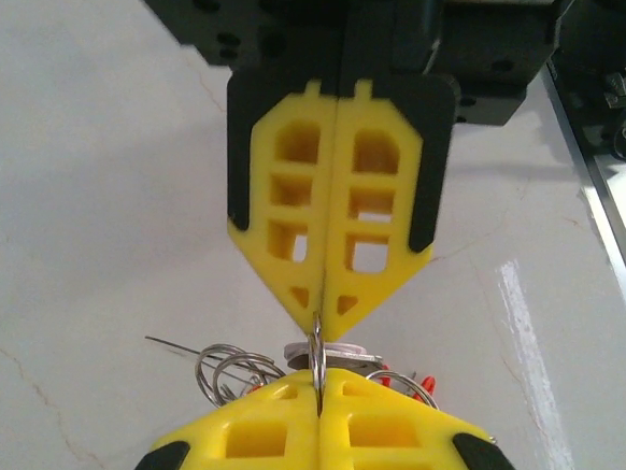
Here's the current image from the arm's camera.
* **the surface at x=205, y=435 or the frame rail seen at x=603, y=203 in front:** the surface at x=205, y=435
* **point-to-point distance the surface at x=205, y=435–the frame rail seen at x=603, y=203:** 34.2 cm
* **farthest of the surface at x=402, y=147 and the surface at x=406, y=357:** the surface at x=406, y=357
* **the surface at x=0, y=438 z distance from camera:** 27.3 cm
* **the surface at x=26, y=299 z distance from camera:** 31.7 cm
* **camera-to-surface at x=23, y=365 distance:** 29.4 cm
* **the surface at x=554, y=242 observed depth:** 30.0 cm
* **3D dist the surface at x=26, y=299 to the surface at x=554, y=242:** 39.2 cm
